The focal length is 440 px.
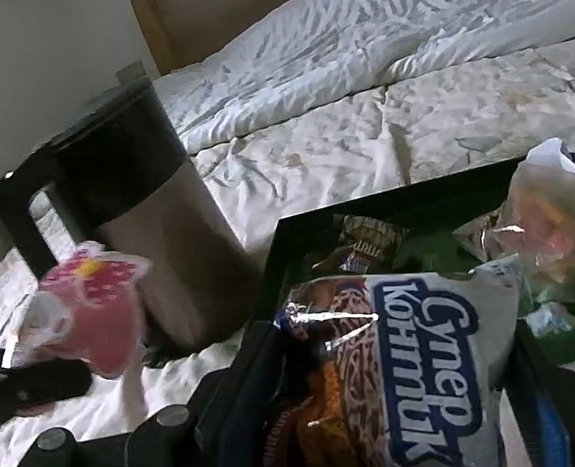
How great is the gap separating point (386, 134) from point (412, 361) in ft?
1.798

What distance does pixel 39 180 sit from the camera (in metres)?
0.302

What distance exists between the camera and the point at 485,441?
7.5 centimetres

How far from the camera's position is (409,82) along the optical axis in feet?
2.650

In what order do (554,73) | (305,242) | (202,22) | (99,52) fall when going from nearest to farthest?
(305,242) → (554,73) → (202,22) → (99,52)

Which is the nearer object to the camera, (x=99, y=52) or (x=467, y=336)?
(x=467, y=336)

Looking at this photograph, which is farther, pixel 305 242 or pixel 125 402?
pixel 305 242

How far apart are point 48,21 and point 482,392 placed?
2361 mm

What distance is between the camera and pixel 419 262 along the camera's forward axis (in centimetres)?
37.1

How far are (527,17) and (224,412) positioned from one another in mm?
961

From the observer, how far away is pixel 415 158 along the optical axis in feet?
1.704

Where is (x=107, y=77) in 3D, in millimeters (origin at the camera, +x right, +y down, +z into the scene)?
(-970, -770, 2065)

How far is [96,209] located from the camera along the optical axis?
13.23 inches

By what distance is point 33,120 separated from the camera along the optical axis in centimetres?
170.0

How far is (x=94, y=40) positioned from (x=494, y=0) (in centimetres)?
186.3

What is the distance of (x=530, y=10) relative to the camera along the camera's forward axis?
0.783 meters

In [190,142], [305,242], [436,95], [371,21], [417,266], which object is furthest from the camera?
[371,21]

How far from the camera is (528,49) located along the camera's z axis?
2.342 ft

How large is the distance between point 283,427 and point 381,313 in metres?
0.034

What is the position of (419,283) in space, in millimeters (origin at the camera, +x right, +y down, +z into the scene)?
(32, 12, 104)

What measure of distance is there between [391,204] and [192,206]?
0.635 ft

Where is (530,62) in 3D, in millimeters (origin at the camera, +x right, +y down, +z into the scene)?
(417, -306, 651)
